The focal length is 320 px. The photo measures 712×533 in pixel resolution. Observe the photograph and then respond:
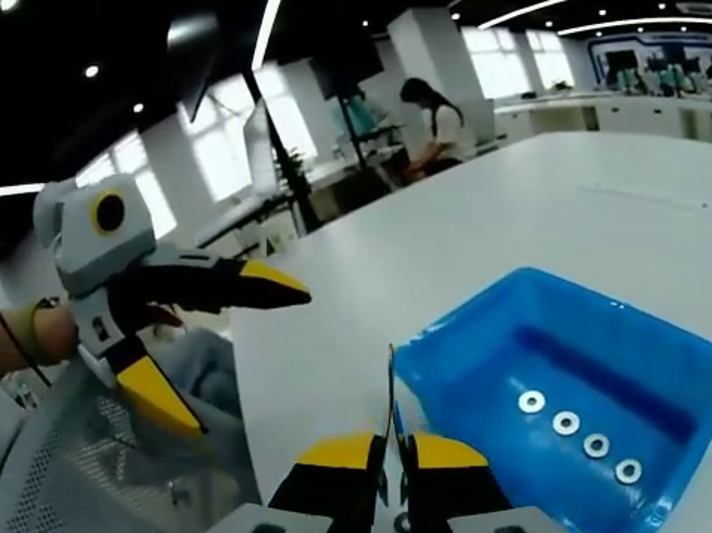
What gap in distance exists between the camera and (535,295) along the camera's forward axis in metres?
0.194

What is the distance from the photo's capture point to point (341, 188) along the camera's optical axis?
2.621m

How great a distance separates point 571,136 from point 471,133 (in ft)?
4.052

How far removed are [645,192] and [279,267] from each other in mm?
664

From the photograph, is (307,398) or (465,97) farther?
(465,97)

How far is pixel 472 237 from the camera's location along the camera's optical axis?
15.87 inches

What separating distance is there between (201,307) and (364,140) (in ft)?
5.924

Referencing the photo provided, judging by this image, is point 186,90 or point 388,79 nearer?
point 186,90

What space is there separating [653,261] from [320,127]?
4277mm

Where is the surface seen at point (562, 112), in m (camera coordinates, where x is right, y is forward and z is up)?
(2.052, 2.431, 1.630)

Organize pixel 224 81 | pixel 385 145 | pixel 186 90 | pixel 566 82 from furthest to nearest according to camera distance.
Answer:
1. pixel 566 82
2. pixel 224 81
3. pixel 385 145
4. pixel 186 90

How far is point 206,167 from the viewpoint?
142.69 inches

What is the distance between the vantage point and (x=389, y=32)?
3535mm

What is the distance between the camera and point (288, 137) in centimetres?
388.0

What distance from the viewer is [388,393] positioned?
0.732 ft

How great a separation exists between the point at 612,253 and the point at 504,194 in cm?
28.4

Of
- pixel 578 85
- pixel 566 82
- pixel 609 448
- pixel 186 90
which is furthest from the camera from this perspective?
pixel 578 85

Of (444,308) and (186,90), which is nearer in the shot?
(444,308)

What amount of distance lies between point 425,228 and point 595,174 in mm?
351

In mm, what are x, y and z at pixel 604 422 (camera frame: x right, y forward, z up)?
(138, 120, -88)

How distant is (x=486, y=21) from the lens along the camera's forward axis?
3781 mm

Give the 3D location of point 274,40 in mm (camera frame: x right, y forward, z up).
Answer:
(-1134, 3222, 2919)

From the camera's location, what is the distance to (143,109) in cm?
307.4
